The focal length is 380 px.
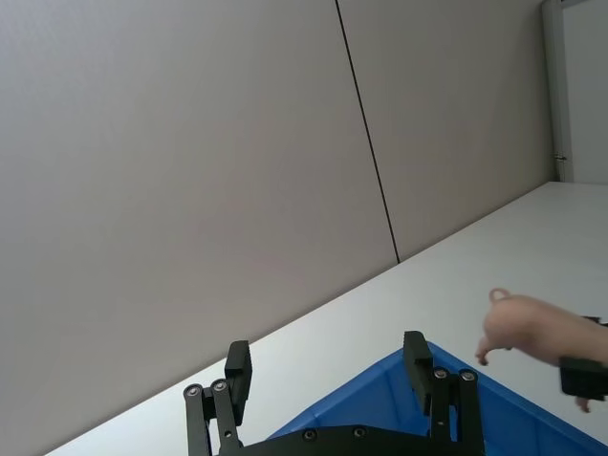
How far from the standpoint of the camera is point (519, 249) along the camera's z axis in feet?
1.933

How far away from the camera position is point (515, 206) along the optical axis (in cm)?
73.8

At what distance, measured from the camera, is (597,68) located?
64.9 cm

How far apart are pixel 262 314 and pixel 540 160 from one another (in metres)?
0.659

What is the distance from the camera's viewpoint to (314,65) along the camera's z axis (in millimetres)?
533

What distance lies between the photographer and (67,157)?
419 millimetres

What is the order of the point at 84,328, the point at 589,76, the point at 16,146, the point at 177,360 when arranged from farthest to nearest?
the point at 589,76 → the point at 177,360 → the point at 84,328 → the point at 16,146

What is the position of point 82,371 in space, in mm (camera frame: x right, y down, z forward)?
(-269, 174, 458)

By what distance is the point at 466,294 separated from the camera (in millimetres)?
519

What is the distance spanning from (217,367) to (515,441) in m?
0.364

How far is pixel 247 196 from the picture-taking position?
1.704 feet

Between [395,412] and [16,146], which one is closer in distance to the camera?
[395,412]

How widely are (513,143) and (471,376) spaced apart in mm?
715

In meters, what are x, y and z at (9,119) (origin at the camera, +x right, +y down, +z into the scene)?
(-0.310, -0.114, 0.392)

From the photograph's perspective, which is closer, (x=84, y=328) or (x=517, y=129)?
(x=84, y=328)

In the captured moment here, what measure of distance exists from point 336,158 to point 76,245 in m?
0.364

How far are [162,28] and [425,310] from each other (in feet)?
1.606

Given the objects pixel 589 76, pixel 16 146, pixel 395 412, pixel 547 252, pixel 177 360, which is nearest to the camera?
pixel 395 412

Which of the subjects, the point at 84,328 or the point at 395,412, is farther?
the point at 84,328

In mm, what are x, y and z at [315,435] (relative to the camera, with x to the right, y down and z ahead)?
(4, 67, 122)

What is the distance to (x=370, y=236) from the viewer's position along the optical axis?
0.625 meters

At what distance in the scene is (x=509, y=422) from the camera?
27.6 cm

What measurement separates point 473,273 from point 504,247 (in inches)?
3.83
